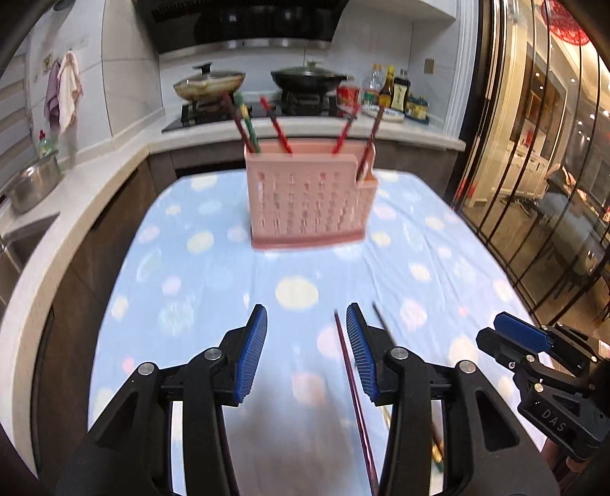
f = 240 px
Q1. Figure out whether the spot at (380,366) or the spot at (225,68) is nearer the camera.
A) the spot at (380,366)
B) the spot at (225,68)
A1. A

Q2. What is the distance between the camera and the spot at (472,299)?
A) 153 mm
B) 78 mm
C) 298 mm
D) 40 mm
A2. C

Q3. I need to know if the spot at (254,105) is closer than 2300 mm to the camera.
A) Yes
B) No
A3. A

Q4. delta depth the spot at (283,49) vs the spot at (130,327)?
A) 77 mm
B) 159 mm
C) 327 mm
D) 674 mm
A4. D

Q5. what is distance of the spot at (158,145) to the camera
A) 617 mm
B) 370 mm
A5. A

